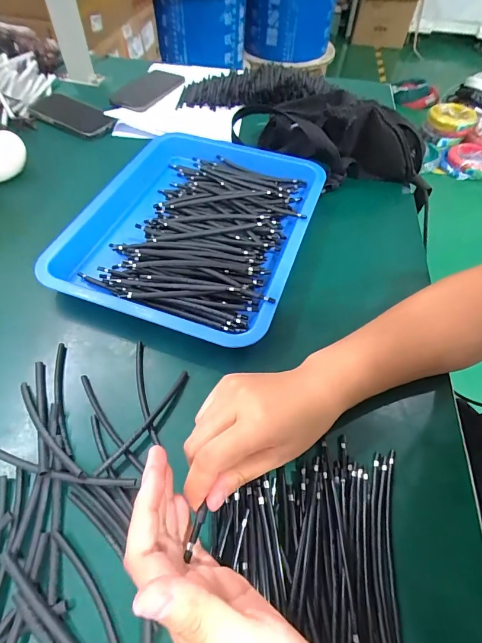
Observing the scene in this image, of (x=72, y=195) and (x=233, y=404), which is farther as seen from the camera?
(x=72, y=195)

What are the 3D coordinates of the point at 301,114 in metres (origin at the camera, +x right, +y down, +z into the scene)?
(0.087, -0.300, 0.509)

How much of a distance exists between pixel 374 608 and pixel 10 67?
0.922 metres

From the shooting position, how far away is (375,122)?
0.507 metres

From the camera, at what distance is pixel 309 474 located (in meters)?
0.292

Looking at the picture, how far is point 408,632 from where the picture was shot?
239 mm

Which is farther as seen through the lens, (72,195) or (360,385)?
(72,195)

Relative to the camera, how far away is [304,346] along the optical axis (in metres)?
0.394

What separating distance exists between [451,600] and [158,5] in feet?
7.184

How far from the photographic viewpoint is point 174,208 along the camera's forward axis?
444mm

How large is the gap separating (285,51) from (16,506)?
102.92 inches

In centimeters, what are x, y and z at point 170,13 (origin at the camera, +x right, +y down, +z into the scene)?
(-31.7, -139.0, 159.0)

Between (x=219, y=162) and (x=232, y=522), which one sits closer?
(x=232, y=522)

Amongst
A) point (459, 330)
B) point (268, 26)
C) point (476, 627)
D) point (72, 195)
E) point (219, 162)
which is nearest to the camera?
point (476, 627)

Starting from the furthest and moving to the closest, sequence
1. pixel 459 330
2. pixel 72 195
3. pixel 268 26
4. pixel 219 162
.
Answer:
pixel 268 26 → pixel 72 195 → pixel 219 162 → pixel 459 330

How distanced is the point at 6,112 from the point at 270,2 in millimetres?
1797

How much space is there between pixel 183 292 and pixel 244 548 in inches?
9.17

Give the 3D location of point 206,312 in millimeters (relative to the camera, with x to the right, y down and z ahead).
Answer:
(-35, -9, 361)

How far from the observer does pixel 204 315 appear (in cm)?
36.2

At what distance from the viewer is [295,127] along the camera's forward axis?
517mm

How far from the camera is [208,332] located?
1.108 feet

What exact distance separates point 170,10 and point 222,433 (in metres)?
2.016

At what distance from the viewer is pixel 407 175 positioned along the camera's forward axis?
0.524 m
